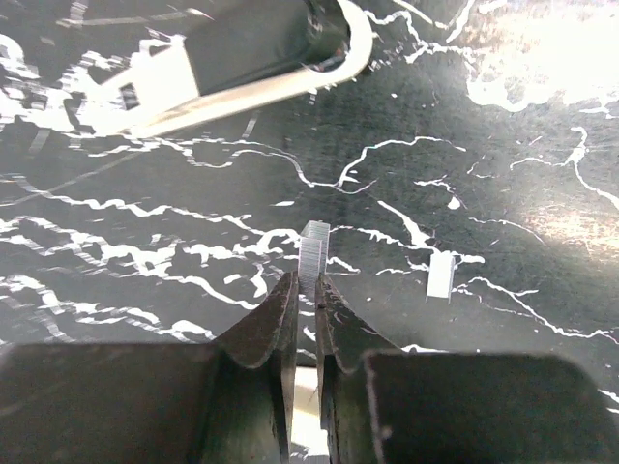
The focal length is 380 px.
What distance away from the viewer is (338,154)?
0.207m

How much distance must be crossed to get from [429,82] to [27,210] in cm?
31.1

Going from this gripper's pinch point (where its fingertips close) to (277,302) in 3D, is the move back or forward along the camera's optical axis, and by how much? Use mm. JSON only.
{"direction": "back", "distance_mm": 37}

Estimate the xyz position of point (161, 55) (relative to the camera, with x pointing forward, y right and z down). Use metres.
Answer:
(0.169, -0.068, -0.081)

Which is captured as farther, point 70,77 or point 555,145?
point 70,77

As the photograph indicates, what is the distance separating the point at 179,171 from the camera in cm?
24.2

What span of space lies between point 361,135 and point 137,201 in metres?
0.161

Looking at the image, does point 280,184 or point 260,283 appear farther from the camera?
point 260,283

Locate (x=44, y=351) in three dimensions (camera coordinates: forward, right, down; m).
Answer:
(0.034, -0.024, 0.011)

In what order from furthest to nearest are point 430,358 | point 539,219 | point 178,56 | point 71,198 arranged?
point 71,198 > point 539,219 > point 178,56 > point 430,358

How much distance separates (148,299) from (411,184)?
0.214 metres

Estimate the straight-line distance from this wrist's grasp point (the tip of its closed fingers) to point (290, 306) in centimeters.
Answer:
3.5

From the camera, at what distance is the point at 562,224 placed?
0.610 ft

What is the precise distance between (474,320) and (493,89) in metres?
0.125

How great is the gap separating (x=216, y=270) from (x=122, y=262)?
0.082 metres

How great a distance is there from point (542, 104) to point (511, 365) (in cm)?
17.9

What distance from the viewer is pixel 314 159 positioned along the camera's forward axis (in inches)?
8.38

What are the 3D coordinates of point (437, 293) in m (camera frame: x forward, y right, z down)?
(0.217, 0.073, 0.033)

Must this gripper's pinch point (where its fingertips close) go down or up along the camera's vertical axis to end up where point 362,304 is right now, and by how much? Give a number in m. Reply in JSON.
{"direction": "down", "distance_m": 0.023}

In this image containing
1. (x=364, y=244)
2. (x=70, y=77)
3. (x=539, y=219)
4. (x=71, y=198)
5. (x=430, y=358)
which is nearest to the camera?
(x=430, y=358)

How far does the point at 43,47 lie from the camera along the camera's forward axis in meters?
0.242

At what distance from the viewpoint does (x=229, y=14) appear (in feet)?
0.474

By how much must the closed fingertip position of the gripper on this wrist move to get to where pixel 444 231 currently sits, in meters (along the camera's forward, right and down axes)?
(0.055, 0.074, -0.021)

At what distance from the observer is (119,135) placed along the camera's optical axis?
24.7 cm

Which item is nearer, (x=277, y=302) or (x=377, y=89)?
(x=277, y=302)

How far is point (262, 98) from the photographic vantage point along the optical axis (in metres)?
0.205

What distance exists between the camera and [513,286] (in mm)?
203
